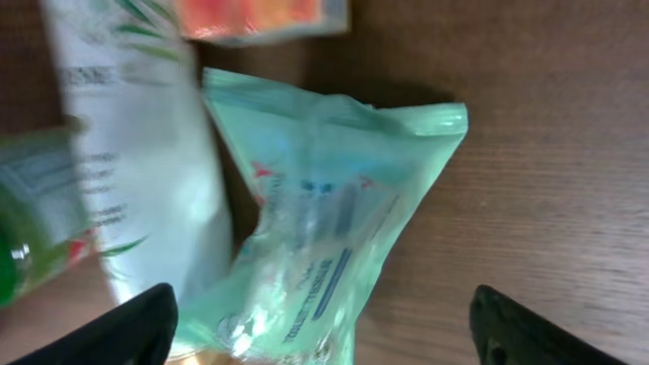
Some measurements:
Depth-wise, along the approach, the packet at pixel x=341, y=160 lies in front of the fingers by 2.2 cm.
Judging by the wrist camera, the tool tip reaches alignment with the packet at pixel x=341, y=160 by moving up.
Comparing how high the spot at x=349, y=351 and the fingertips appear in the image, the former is lower.
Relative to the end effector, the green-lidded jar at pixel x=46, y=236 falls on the left.
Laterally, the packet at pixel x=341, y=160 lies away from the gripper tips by 0.6 cm to the right.
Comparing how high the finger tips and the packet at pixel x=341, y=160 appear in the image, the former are lower.
